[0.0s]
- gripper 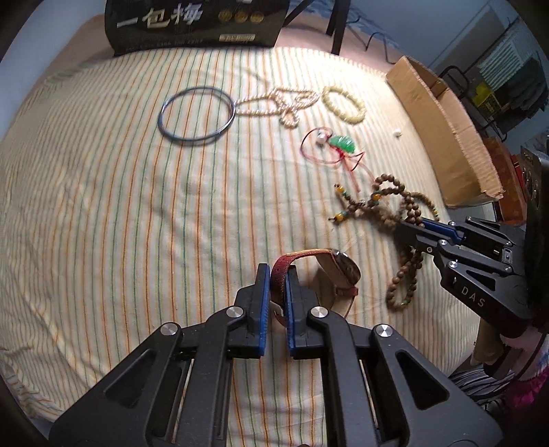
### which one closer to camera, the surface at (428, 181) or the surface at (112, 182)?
The surface at (112, 182)

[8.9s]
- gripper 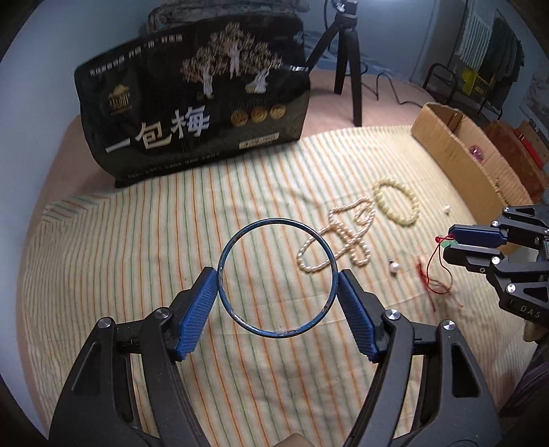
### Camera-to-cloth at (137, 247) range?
15.9cm

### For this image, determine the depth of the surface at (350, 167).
22.4cm

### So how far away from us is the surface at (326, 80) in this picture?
38.5cm

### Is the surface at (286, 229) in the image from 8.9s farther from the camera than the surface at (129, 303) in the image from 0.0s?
Yes

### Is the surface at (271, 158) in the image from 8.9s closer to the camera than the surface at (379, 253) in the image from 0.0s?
No

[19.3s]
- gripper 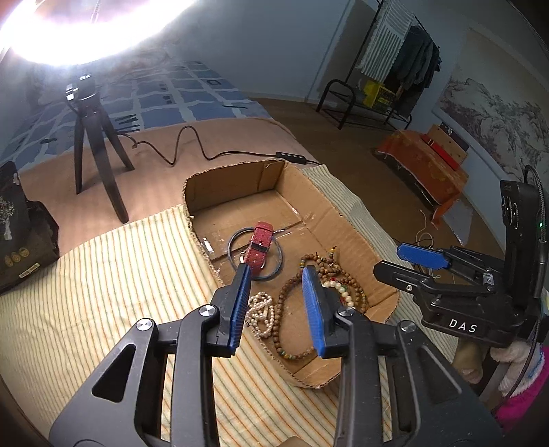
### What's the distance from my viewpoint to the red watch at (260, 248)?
21.0cm

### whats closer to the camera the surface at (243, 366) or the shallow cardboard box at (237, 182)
The surface at (243, 366)

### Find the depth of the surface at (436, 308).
9.5cm

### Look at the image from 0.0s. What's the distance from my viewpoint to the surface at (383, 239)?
17.1cm

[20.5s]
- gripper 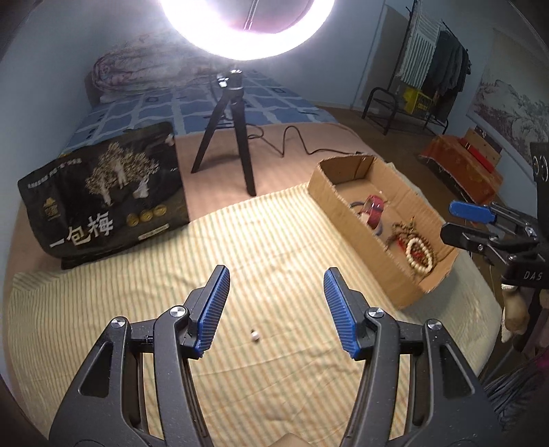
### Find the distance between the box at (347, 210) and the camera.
27.6cm

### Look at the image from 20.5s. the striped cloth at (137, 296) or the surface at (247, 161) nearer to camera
The striped cloth at (137, 296)

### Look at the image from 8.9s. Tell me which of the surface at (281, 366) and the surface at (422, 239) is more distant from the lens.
The surface at (422, 239)

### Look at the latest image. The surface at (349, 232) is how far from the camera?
29.5cm

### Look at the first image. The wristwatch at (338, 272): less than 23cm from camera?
Yes

